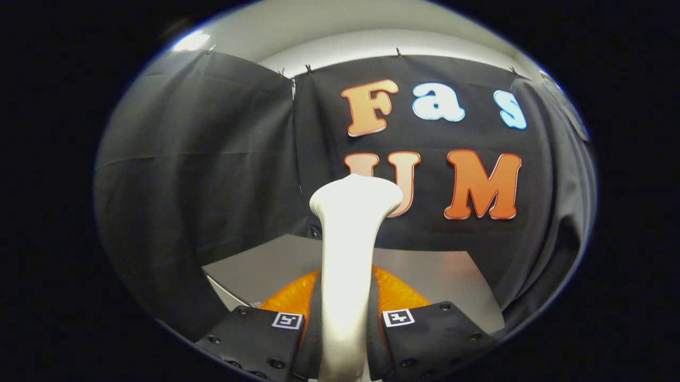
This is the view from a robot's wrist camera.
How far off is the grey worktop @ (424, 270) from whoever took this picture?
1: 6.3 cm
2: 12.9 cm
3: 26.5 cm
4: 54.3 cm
3
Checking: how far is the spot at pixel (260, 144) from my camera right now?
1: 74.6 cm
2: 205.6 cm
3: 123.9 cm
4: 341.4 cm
1
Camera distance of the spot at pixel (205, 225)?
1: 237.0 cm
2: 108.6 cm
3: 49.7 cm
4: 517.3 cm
3
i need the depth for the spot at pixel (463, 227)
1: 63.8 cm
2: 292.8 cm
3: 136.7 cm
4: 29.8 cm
1
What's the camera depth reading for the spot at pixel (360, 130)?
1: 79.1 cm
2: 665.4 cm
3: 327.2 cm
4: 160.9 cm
1
